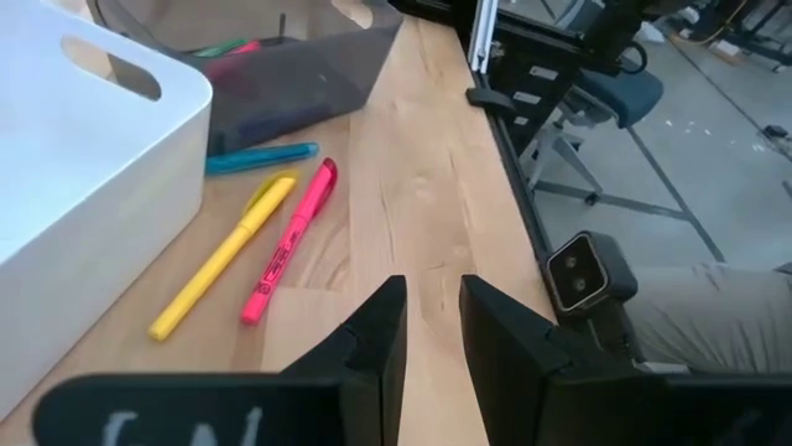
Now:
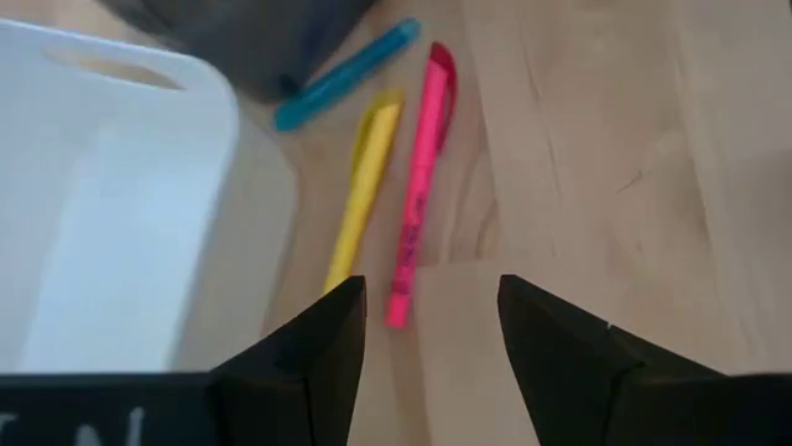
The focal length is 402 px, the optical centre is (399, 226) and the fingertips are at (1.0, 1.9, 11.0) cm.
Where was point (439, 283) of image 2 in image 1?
[293, 300]
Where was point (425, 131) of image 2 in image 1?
[309, 198]
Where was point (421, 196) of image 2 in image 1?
[296, 233]
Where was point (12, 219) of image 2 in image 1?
out of view
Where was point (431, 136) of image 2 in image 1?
[313, 202]
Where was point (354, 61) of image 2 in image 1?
[269, 151]
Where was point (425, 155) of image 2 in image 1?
[305, 210]
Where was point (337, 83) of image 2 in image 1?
[253, 158]
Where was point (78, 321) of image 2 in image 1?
out of view
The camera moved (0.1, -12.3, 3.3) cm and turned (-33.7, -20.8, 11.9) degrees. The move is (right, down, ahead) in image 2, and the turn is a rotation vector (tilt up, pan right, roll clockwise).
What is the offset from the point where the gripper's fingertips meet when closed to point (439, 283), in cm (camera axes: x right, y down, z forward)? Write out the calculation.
In image 1: (293, 300)
Lens distortion: small
Without the rotation = (293, 300) rotated by (33.7, 20.8, -11.9) degrees = (435, 59)
Shift in y = 59 - 283 = -224 px
Pixels from centre = 59 - 226 = -167 px
Depth = (focal length * move down - pixels from centre * move ahead) / shift = (402 * (-12.3) - (-167) * 3.3) / (-224) = (-4944.6 - (-551.1)) / (-224) = -4393.5 / (-224) = 19.6 cm
Right of the camera = (x - centre x) * depth / focal length = (439 - 399) * 19.6 / 402 = 2.0 cm
Down from the camera = (y - centre y) * depth / focal length = (283 - 226) * 19.6 / 402 = 2.8 cm
Offset = (right, down, depth) - fingertips = (2.0, 2.8, 19.6) - (1.0, 1.9, 11.0) = (1.0, 0.9, 8.6) cm
Between the fingers? no
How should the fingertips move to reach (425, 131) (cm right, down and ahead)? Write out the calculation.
In image 1: (309, 198)
Lens distortion: small
Without the rotation = (309, 198) rotated by (33.7, 20.8, -11.9) degrees = (423, -72)
Shift in y = -72 - 131 = -203 px
Pixels from centre = -72 - 226 = -298 px
Depth = (focal length * move down - pixels from centre * move ahead) / shift = (402 * (-12.3) - (-298) * 3.3) / (-203) = (-4944.6 - (-983.4)) / (-203) = -3961.2 / (-203) = 19.5 cm
Right of the camera = (x - centre x) * depth / focal length = (425 - 399) * 19.5 / 402 = 1.3 cm
Down from the camera = (y - centre y) * depth / focal length = (131 - 226) * 19.5 / 402 = -4.6 cm
Offset = (right, down, depth) - fingertips = (1.3, -4.6, 19.5) - (1.0, 1.9, 11.0) = (0.3, -6.5, 8.5) cm
Between the fingers? no
